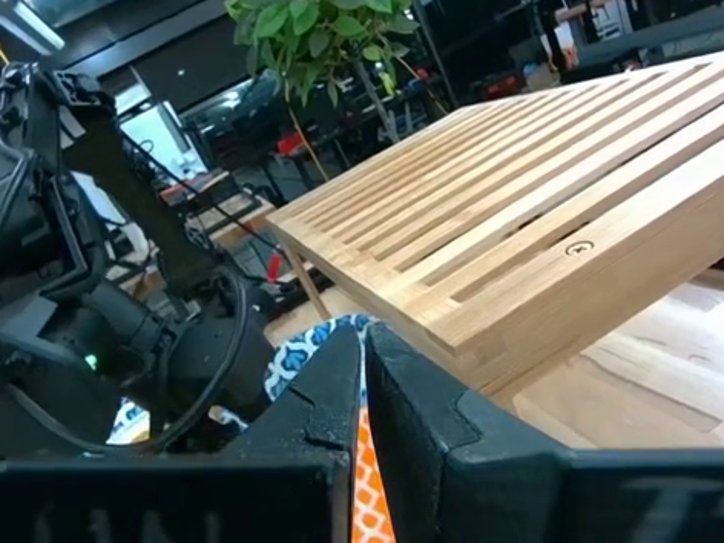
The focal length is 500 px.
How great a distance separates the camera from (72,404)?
0.24 m

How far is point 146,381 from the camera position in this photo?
31.4 centimetres

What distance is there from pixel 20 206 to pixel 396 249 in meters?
0.22

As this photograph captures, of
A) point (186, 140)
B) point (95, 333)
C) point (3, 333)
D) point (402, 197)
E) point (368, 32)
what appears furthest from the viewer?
point (186, 140)

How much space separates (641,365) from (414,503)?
13.21 inches

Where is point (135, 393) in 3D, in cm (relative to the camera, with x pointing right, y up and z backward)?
(-14.7, -7.9, -31.2)

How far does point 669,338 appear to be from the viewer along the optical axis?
0.37 m

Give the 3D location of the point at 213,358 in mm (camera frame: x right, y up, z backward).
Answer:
(-98, -57, -322)

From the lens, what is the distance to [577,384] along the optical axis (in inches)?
14.36

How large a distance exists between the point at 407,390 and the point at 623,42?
4509 millimetres

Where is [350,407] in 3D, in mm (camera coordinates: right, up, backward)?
(-2, -19, -69)

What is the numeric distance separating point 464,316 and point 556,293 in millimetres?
30

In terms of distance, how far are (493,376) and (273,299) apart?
625mm

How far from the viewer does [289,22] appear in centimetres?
51.8

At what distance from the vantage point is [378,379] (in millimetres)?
89

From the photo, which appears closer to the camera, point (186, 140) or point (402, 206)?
point (402, 206)

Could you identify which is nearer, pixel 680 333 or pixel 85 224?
pixel 85 224

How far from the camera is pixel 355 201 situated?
39.4 centimetres

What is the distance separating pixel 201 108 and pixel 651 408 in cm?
425.7

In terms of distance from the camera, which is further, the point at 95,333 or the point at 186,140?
the point at 186,140

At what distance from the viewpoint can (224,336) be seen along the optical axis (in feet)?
1.09

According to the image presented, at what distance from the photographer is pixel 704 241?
0.18m

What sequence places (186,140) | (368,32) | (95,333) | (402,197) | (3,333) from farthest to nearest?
(186,140), (368,32), (402,197), (95,333), (3,333)
